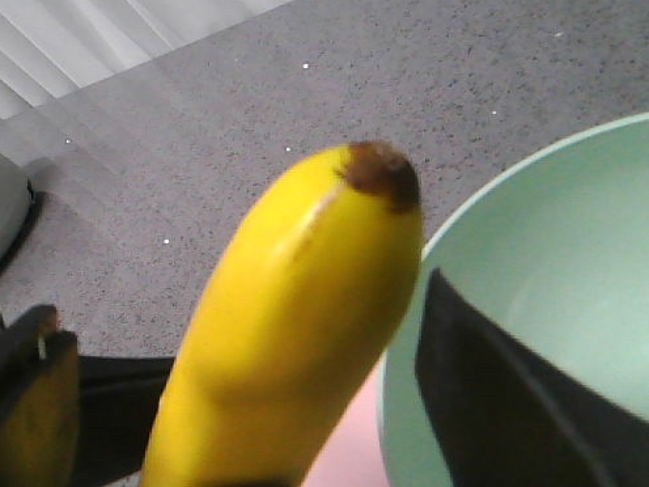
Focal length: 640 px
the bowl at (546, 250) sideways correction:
Right 13.5 cm.
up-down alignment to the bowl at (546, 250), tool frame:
Down 6.4 cm.
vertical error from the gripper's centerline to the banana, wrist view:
Up 1.2 cm.
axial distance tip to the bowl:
15.9 cm.
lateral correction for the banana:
Right 0.9 cm.
